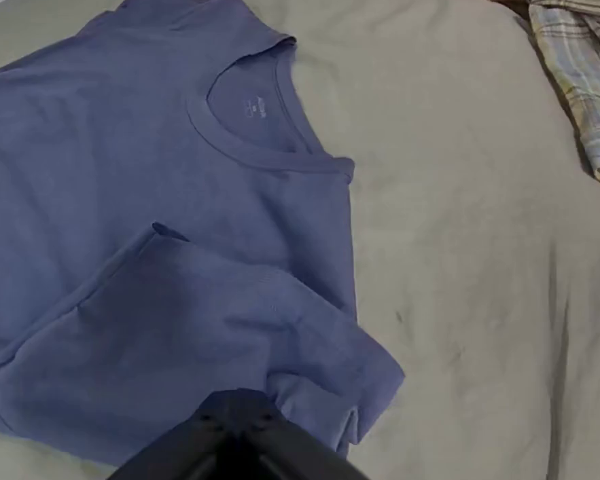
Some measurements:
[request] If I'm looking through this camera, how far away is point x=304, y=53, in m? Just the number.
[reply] 0.365
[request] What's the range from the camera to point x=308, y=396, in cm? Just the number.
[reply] 17.7
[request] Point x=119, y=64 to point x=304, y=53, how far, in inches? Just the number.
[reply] 8.2
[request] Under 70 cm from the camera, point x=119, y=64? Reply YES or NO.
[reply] YES
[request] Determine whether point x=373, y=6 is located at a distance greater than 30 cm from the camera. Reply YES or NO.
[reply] YES
